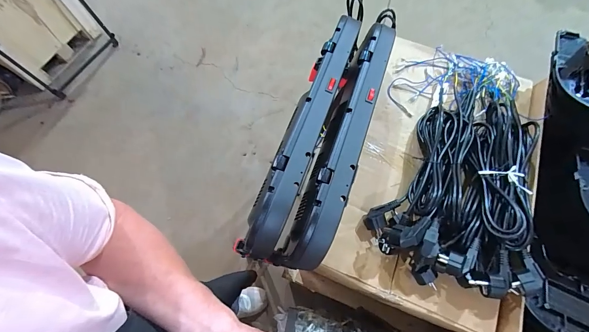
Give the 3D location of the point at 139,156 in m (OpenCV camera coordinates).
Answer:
(-0.873, -0.055, 1.658)

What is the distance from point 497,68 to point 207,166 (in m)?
1.39

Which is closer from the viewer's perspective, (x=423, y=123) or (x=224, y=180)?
(x=423, y=123)

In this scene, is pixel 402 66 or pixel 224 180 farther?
pixel 224 180

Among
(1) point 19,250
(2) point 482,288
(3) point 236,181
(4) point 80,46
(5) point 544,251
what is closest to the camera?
(1) point 19,250

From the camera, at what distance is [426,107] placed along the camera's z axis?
61.1cm

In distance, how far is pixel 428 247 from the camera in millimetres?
432

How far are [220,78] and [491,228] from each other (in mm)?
1634

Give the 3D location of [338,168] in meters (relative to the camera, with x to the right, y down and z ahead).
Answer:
(0.066, 0.003, 0.430)

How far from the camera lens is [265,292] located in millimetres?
1290

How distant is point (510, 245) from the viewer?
436 millimetres

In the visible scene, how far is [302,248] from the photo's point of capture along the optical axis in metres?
0.41

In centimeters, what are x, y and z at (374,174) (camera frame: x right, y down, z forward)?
(15.4, 1.7, 55.4)

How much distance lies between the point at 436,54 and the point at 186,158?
1.39 m

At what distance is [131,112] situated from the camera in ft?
5.66

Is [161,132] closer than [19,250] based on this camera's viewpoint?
No

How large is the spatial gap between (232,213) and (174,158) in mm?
477

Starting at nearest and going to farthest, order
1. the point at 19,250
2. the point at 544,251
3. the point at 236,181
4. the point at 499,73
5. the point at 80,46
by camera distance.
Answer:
1. the point at 19,250
2. the point at 544,251
3. the point at 499,73
4. the point at 236,181
5. the point at 80,46

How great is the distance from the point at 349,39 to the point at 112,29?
2.05 meters

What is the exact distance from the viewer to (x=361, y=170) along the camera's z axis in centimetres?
55.2

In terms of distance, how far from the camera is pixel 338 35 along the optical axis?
1.701ft

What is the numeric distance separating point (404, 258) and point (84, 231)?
464 mm

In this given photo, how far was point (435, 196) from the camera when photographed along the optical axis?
0.48 meters
